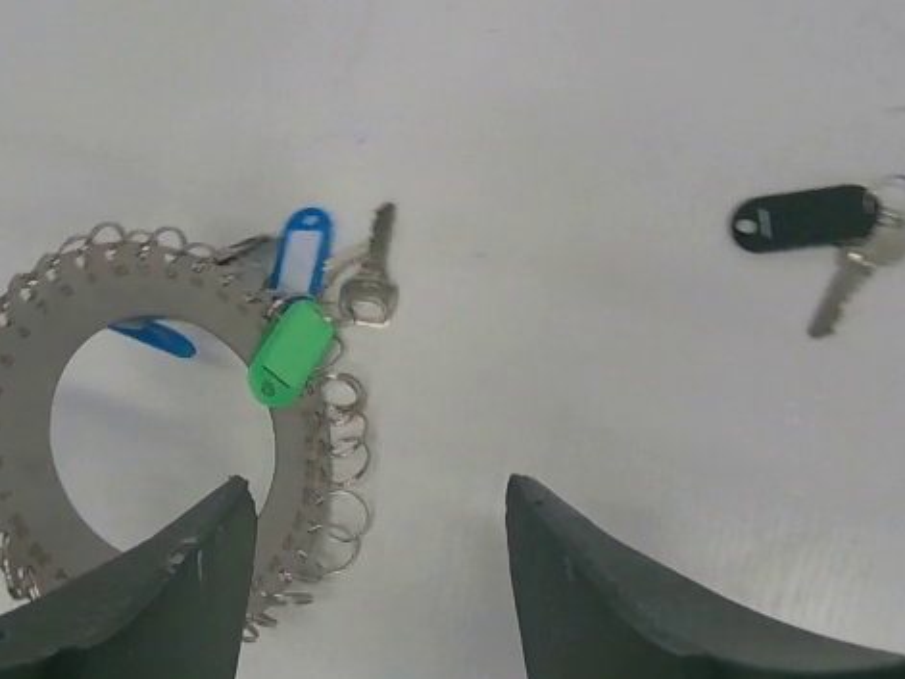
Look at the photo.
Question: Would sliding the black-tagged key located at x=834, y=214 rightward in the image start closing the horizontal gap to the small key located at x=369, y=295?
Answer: no

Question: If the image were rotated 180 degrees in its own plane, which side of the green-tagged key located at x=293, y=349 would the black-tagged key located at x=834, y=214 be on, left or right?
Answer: left

